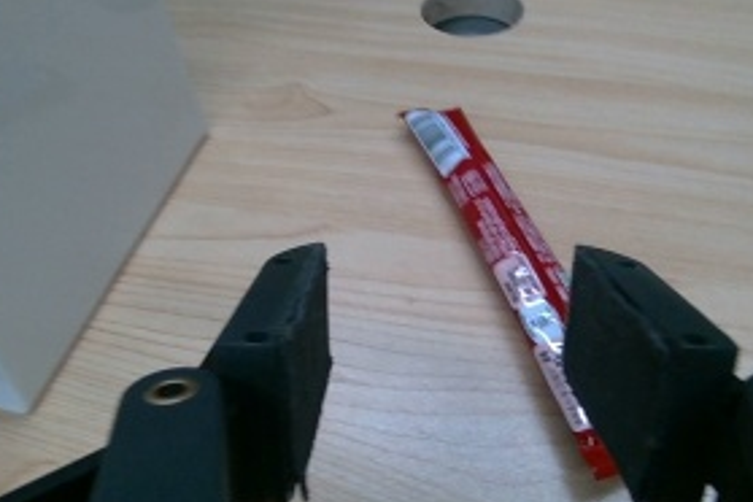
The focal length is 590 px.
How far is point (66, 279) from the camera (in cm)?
17.1
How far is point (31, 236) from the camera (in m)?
0.16
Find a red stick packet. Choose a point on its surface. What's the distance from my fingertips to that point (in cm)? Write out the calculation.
Where the fingertips would meet: pixel (447, 306), depth ≈ 11.2 cm
Red stick packet: pixel (527, 268), depth ≈ 17.4 cm
Ahead = object depth - fingertip depth = 17.4 - 11.2 = 6.2 cm
Right of the fingertips ≈ 2.9 cm
Down from the fingertips ≈ -0.8 cm
Distance = √(ahead² + right² + down²) = √(6.2² + 2.9² + (-0.8)²) = 6.9 cm
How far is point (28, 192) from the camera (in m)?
0.15
